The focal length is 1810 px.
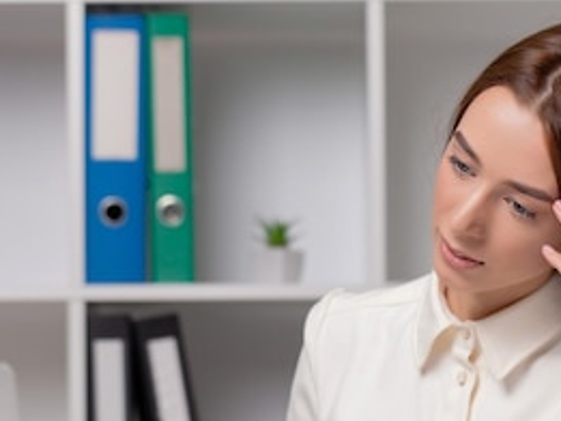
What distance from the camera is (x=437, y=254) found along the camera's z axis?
1892 mm

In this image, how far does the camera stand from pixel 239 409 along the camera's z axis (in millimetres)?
3049

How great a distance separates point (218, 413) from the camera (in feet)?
10.00

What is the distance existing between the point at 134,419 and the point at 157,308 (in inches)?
7.9

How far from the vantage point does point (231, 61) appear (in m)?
3.08

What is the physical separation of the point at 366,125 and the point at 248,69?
0.77 ft

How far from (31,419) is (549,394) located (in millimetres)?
1333

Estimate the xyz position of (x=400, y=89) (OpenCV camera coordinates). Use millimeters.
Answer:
(205, -206, 3090)

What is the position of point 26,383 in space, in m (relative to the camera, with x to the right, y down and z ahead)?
(-0.43, 0.29, 3.06)

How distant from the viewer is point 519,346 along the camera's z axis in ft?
6.36

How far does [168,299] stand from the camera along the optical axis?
279 centimetres

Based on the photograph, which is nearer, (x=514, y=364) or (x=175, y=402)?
(x=514, y=364)

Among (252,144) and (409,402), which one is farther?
(252,144)

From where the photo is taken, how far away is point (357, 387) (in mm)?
2021

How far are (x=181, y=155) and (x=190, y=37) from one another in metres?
0.32

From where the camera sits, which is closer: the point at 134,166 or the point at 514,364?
the point at 514,364

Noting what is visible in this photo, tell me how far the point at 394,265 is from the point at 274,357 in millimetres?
257

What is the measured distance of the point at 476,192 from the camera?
183 cm

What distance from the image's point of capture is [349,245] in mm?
3049

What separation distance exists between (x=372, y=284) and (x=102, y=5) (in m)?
0.61

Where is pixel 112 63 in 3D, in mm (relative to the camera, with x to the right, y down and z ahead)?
(-258, -226, 2805)
